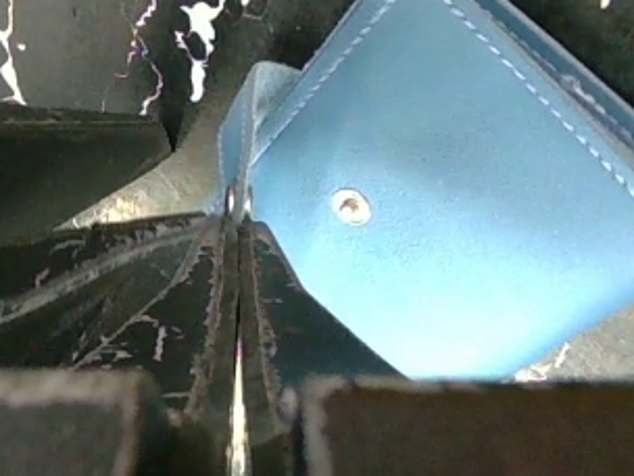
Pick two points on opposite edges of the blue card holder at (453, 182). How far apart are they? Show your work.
Physical size ≈ 7.2 cm
Edge pixels: (334, 31), (581, 328)
Size in the image = √((581 - 334)² + (328 - 31)²) = 386 px
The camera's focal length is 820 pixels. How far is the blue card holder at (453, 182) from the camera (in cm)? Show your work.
Depth = focal length · physical size / size in the image = 820 · 7.2 / 386 = 15.3 cm
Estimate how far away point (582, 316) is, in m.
0.15
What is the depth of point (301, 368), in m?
0.08
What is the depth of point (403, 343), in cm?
16.8
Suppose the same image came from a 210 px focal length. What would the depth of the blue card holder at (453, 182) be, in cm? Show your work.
Depth = focal length · physical size / size in the image = 210 · 7.2 / 386 = 3.9 cm
